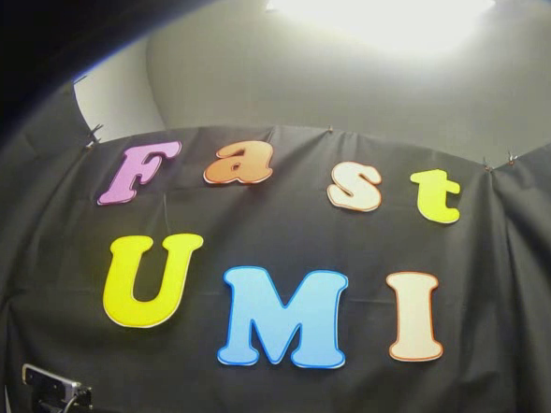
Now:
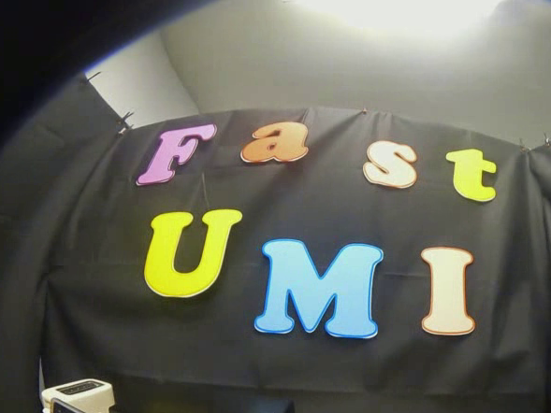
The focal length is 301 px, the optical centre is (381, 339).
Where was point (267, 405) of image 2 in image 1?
out of view
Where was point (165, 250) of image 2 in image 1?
[124, 277]
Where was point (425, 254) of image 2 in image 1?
[390, 280]
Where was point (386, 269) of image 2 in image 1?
[352, 296]
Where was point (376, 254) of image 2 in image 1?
[341, 281]
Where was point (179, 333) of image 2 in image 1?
[141, 364]
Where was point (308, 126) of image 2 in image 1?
[273, 146]
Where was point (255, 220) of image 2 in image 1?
[217, 245]
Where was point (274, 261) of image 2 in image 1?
[236, 289]
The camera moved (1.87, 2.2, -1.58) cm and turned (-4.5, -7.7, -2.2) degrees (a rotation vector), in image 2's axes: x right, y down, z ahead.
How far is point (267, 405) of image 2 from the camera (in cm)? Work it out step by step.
In image 1: out of view, so can't triangulate
Estimated depth ≈ 56.7 cm
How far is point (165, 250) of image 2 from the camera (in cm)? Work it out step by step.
In image 1: (124, 277)
Lens distortion: too large to triangulate
Estimated depth ≈ 71.3 cm
